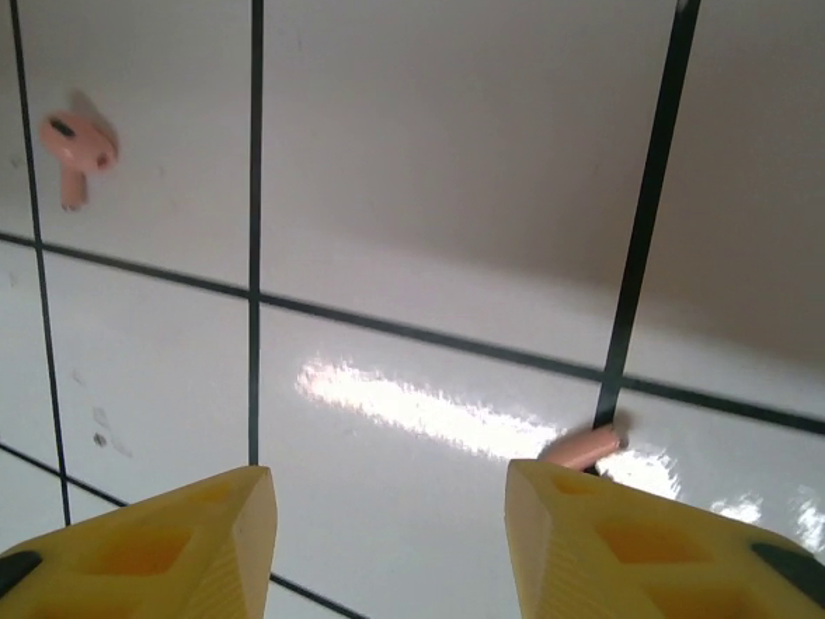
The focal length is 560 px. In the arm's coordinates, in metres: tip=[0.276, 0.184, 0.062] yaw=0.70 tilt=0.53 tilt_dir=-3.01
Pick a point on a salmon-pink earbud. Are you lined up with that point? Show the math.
Salmon-pink earbud: at (84, 152)
Spot straight below the gripper: (478, 387)
Gap right in the picture ≈ -0.120 m
Gap up in the picture ≈ 0.062 m
Picture right, in the arm's axes = (cos(yaw), sin(yaw)) = (cos(0.70), sin(0.70)) = (0.765, 0.644)
Picture up, in the arm's axes = (-sin(yaw), cos(yaw)) = (-0.644, 0.765)
Move = gap right × picture right + gap up × picture up = -0.120 × (0.765, 0.644) + 0.062 × (-0.644, 0.765) = (-0.132, -0.030) m
Goal = tip + move = (0.276, 0.184) + (-0.132, -0.030) = (0.144, 0.154) m
Length of the move = √((-0.132)² + (-0.030)²) = 0.135 m
Lined up (within 0.02 m)? 0.135 ≥ 0.02, so no
